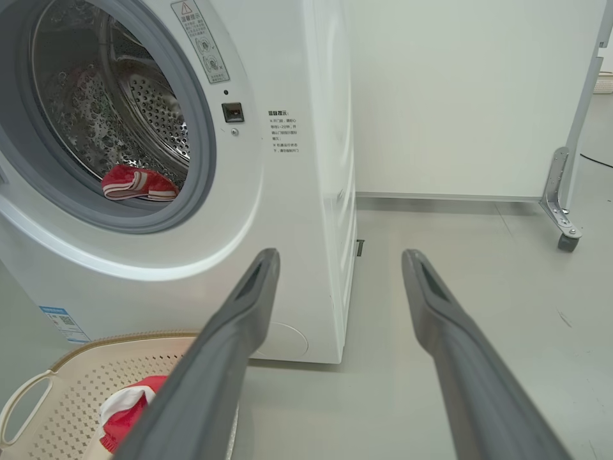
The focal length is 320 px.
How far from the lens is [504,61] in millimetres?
669

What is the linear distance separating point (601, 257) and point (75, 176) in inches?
43.08

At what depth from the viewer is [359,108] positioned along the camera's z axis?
2.643ft

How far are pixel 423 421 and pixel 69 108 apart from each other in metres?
0.76

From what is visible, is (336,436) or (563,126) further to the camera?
(563,126)

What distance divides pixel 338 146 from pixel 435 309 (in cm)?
40.9

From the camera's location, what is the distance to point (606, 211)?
33.83 inches

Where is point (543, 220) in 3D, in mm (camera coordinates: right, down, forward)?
(682, -28, 860)

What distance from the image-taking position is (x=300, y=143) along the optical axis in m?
0.32

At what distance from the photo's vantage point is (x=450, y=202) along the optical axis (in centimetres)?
99.7

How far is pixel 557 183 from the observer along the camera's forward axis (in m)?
0.79

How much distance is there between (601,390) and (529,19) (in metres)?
0.72

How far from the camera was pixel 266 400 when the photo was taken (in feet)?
1.71

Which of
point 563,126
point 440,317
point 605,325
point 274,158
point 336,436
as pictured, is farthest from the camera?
point 563,126

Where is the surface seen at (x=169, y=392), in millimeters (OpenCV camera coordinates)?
(-25, 30, 59)

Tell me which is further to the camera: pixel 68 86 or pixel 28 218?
pixel 68 86

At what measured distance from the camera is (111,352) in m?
0.50

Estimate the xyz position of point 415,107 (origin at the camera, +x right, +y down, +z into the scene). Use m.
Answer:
(0.273, -0.308, 0.772)

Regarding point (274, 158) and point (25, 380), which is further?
point (25, 380)

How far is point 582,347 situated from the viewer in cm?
52.7

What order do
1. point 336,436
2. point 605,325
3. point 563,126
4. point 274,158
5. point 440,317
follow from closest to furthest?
point 440,317 → point 274,158 → point 336,436 → point 605,325 → point 563,126

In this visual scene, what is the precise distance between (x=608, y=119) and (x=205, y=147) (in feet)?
6.93

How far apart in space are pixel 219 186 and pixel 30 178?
271mm
